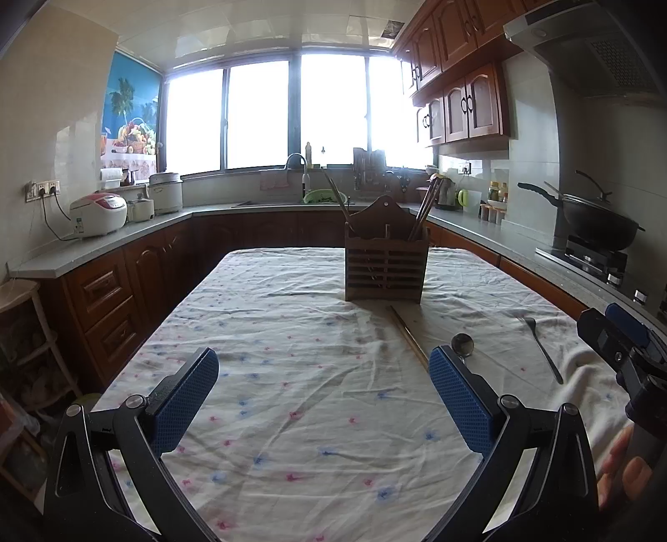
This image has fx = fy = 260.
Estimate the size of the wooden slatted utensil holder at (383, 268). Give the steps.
True size: about 19.0 cm
Edge pixels: (385, 299), (388, 196)
Size in pixels = sqrt((388 - 385)^2 + (299 - 196)^2) = 103 px
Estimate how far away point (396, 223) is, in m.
0.460
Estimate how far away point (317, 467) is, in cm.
16.6
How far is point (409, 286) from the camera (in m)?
0.439
